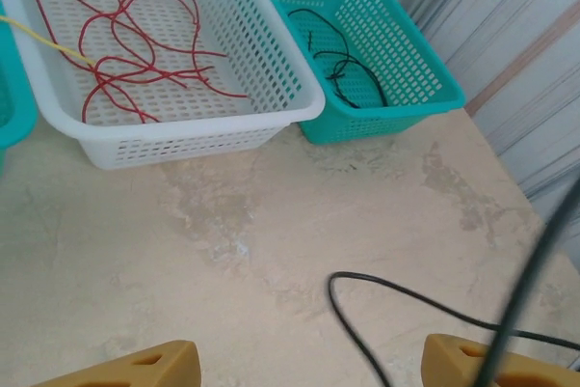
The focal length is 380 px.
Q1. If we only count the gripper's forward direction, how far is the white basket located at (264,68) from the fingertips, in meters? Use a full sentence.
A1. The gripper's remaining advance to be level with the white basket located at (264,68) is 0.421 meters.

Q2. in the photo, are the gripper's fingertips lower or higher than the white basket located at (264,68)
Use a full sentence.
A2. In the photo, the gripper's fingertips appear lower than the white basket located at (264,68).

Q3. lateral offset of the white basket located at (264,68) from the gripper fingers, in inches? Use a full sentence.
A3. To line the gripper up with the white basket located at (264,68), it needs to move 2.1 inches to the left.

